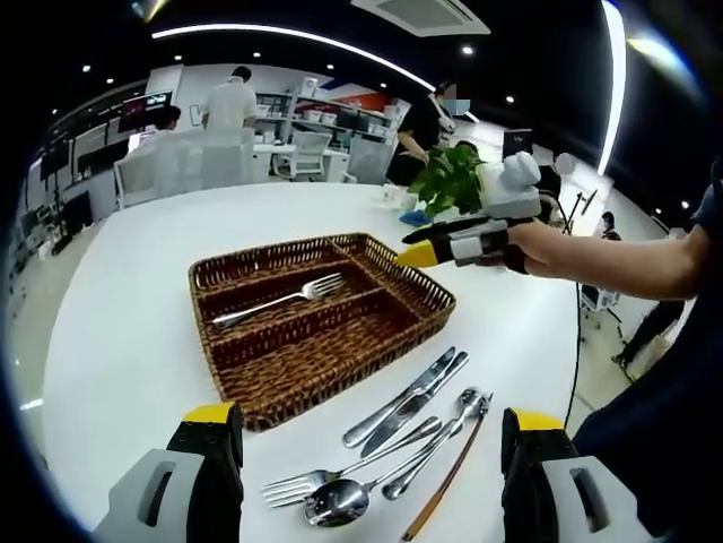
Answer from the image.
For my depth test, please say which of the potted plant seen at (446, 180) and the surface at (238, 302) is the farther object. potted plant seen at (446, 180)
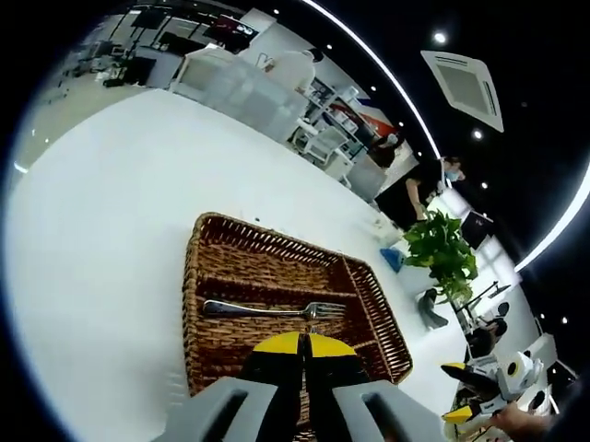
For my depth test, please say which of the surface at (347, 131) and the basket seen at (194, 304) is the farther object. surface at (347, 131)
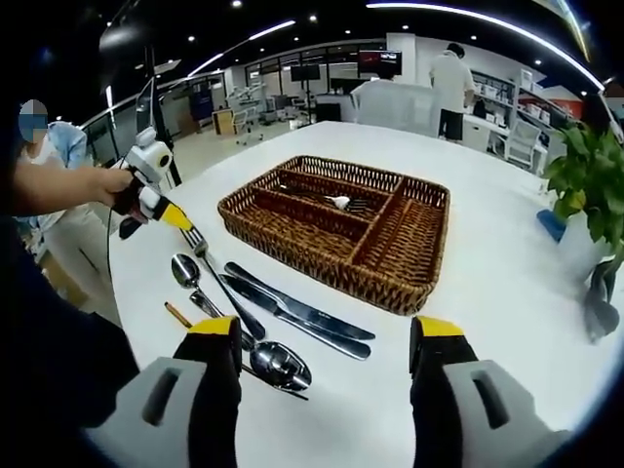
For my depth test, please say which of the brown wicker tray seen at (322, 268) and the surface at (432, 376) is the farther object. brown wicker tray seen at (322, 268)
